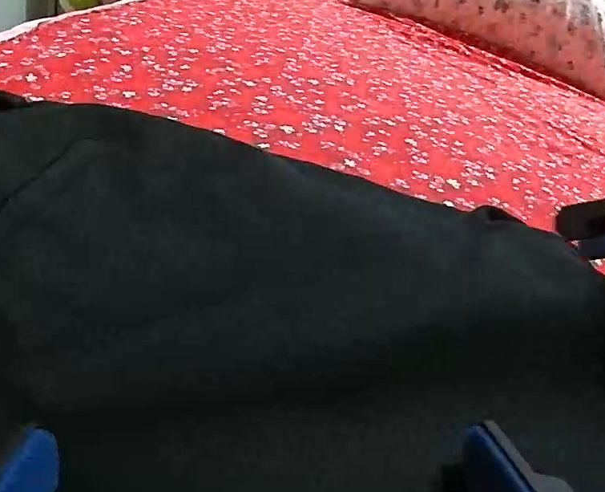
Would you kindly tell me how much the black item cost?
I'm afraid the photo can't tell me its price.

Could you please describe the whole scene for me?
A large piece of black material fills most of the view, lying on a red surface with a small pale floral pattern. A pinkish patterned item is at the top right, and blue and dark parts, likely the gripper's, show at the bottom corners. Another dark object pokes in at the right edge.

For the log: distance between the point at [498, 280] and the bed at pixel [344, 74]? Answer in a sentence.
The 3D distance between the point at [498, 280] and the bed at pixel [344, 74] comes to 40.2 cm.

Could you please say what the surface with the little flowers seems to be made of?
It seems to be made of printed fabric.

